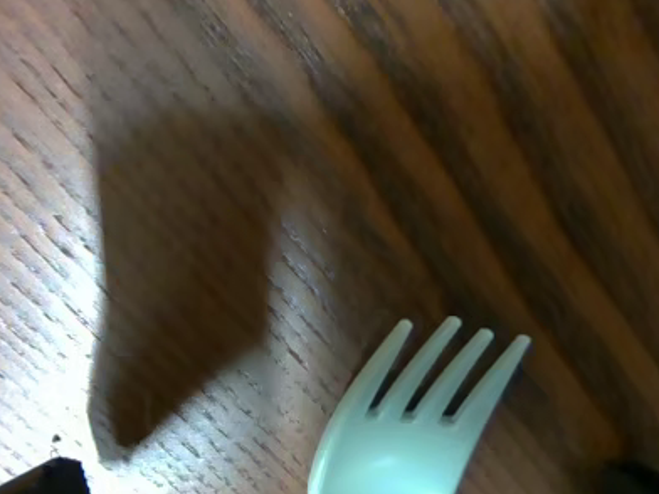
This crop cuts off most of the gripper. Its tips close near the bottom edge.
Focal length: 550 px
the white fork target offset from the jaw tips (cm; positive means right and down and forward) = 1.0, -0.9, -0.1
